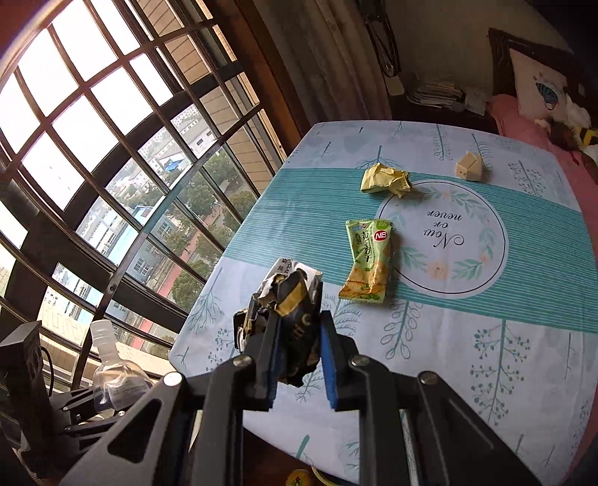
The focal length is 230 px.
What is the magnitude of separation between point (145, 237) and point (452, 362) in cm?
61.8

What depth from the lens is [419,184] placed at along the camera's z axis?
32.2 centimetres

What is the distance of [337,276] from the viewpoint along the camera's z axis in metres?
0.290

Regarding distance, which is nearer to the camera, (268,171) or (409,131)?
(409,131)

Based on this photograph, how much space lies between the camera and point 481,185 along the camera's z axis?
0.277 meters

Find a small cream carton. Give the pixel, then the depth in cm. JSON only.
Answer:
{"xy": [468, 166], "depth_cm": 27.5}

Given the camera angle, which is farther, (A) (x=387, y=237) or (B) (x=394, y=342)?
(A) (x=387, y=237)

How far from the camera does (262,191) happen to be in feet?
2.605

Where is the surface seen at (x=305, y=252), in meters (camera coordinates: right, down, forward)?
(0.008, -0.006, 0.329)

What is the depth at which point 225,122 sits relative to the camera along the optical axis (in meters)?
0.590

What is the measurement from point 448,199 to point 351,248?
0.586 ft

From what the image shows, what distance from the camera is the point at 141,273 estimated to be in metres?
0.474

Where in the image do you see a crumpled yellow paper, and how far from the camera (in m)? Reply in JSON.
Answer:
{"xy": [385, 179], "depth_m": 0.301}

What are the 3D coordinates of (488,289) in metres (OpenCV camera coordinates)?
(0.226, 0.039, 0.204)

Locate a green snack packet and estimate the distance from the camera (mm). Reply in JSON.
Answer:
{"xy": [368, 259], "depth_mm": 271}

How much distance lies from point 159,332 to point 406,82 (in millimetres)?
1448

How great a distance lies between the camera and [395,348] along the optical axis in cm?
21.7

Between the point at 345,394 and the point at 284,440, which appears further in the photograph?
the point at 284,440

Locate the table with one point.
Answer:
(486, 354)

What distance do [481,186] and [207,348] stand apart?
0.503 metres

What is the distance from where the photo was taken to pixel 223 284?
353 millimetres
